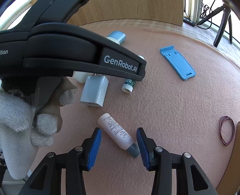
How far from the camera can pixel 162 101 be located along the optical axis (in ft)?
0.441

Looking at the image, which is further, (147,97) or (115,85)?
(115,85)

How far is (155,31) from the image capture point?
0.667ft

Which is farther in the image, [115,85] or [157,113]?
[115,85]

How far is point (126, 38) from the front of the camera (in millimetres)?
213

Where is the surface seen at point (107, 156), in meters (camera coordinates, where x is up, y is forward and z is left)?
(-0.084, 0.122, 0.018)

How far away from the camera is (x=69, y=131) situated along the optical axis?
0.152 metres

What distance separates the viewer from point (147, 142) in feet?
0.275

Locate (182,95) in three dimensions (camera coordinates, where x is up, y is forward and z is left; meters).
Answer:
(0.005, 0.129, -0.095)

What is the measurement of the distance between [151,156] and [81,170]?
0.058m

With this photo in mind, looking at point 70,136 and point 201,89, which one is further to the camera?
point 70,136

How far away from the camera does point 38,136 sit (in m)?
0.063

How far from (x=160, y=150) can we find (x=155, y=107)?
7.1cm

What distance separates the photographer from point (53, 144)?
150 mm

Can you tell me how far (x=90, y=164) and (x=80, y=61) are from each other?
0.246 feet

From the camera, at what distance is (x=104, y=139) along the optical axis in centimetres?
13.3

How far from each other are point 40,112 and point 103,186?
0.447ft
